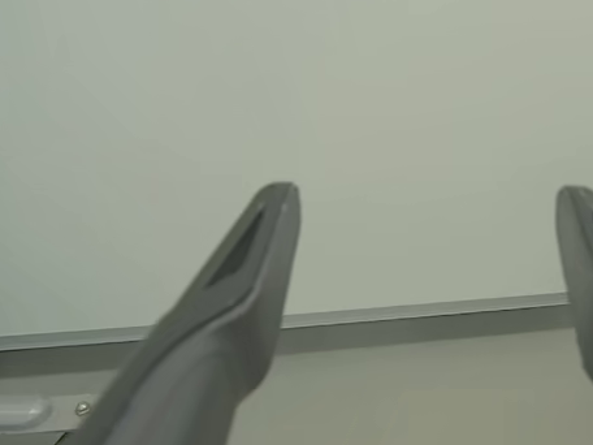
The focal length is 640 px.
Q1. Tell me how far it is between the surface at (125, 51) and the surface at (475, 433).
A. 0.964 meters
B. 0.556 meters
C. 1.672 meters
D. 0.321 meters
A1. B. 0.556 meters

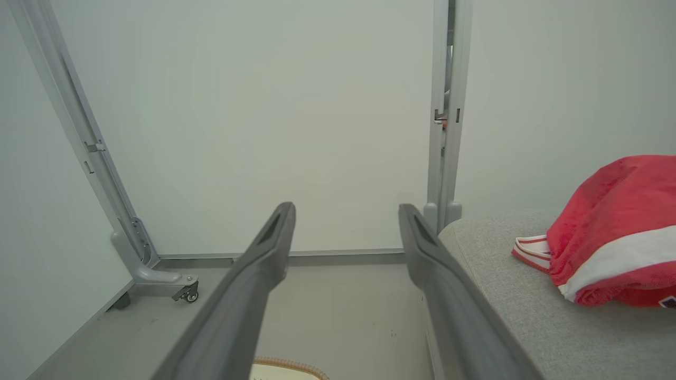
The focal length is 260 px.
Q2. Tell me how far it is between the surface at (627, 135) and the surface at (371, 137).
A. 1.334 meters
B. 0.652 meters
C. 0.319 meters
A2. B. 0.652 meters

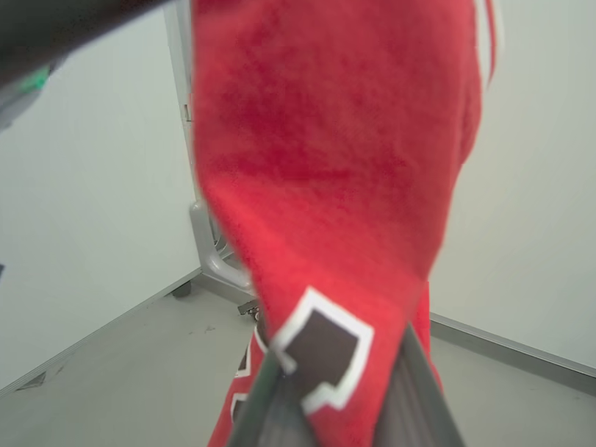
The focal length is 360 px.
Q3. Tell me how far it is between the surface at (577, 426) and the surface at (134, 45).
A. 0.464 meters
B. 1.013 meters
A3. B. 1.013 meters

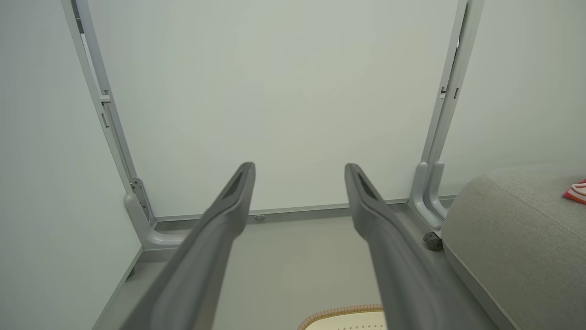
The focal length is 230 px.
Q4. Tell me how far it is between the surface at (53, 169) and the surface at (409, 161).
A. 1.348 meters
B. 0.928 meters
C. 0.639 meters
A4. B. 0.928 meters

